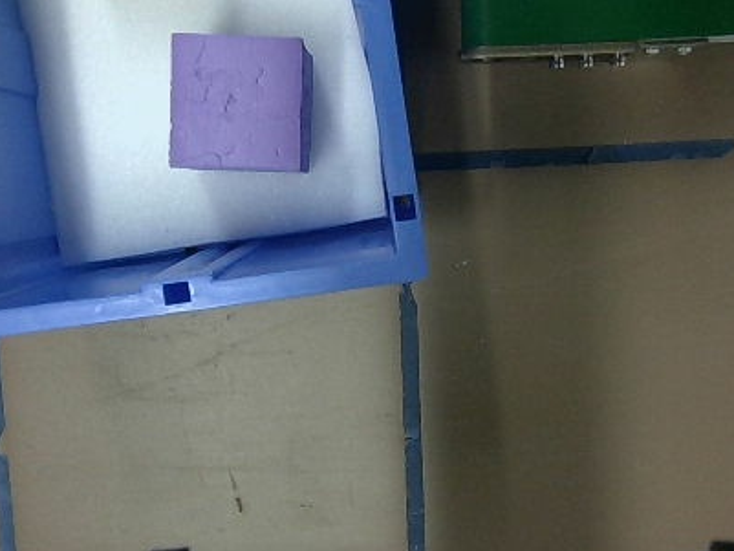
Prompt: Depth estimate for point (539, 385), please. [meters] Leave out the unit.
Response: 0.481

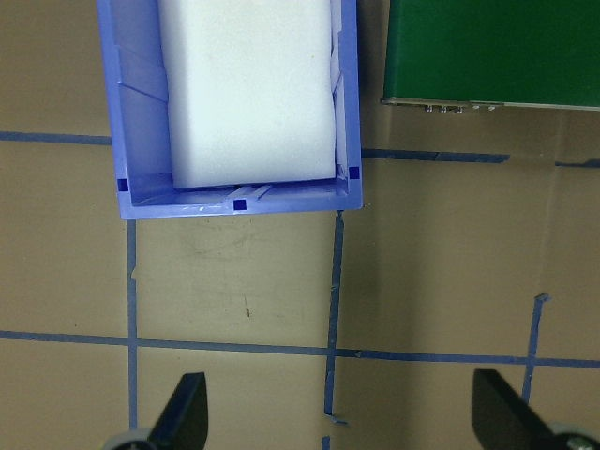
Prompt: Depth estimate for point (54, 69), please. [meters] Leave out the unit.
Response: 0.479

